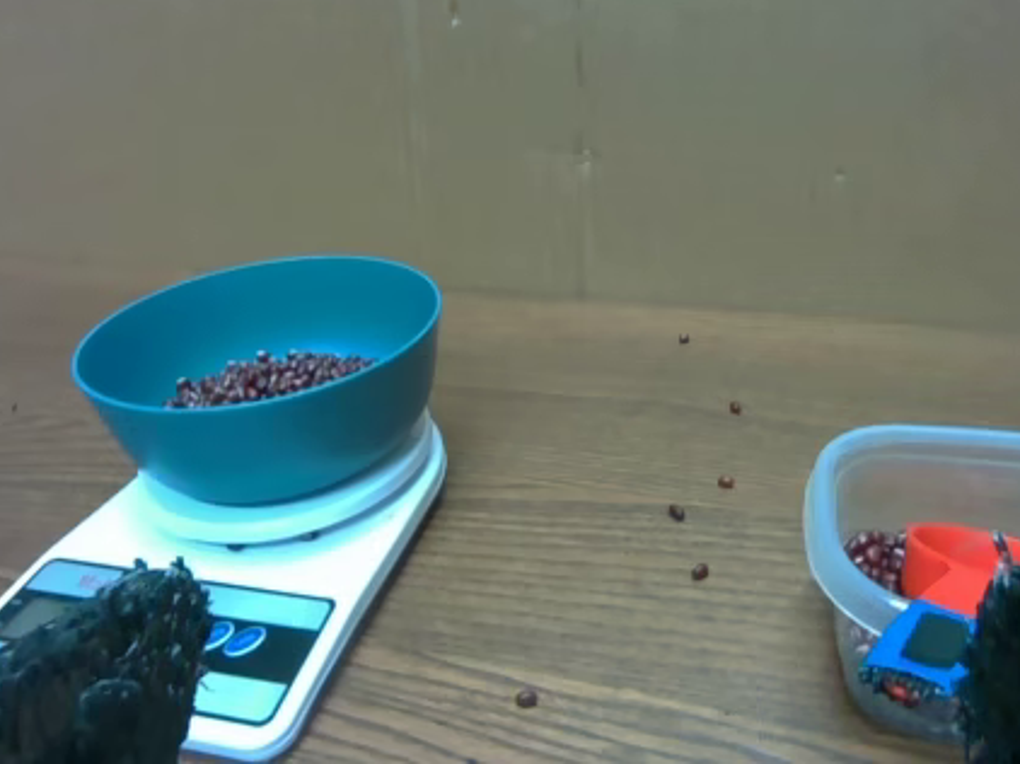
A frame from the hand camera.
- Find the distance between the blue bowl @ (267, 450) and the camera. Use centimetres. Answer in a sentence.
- The blue bowl @ (267, 450) is at a depth of 32.0cm.
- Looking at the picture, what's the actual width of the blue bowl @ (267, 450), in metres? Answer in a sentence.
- The span of the blue bowl @ (267, 450) from edge to edge is 0.138m.
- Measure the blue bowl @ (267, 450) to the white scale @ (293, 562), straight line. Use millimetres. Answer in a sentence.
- The 3D distance between the blue bowl @ (267, 450) and the white scale @ (293, 562) comes to 56mm.
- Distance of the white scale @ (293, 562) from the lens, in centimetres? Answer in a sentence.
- Seen from the camera, the white scale @ (293, 562) lies at a depth of 34.0cm.
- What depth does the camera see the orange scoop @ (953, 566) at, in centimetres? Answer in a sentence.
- The orange scoop @ (953, 566) lies at roughly 26.3cm from the camera.
